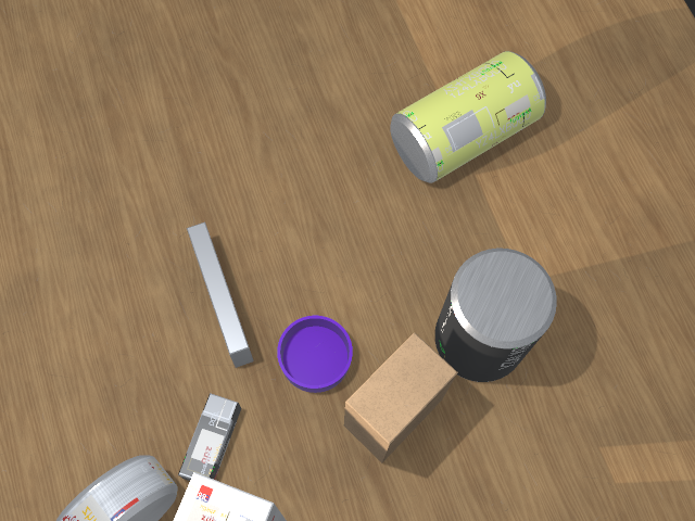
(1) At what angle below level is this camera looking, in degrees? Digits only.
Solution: 69
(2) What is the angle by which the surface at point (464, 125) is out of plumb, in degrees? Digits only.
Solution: 61
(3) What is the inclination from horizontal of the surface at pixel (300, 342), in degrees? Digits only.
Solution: 0
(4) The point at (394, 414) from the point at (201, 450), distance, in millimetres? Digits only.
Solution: 157
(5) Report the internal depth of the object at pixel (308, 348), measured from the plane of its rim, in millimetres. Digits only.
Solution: 18
